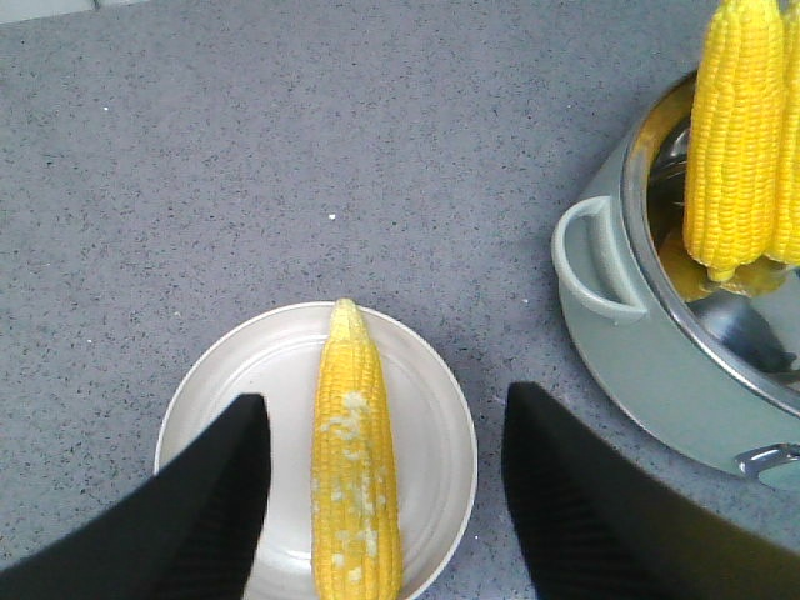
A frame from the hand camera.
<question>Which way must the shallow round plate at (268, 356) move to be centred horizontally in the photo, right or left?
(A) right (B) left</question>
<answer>A</answer>
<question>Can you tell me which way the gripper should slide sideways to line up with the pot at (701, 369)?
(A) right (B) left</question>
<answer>A</answer>
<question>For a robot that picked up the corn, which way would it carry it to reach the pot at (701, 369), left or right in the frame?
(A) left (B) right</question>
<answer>B</answer>
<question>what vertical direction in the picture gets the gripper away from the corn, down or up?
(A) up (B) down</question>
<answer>A</answer>
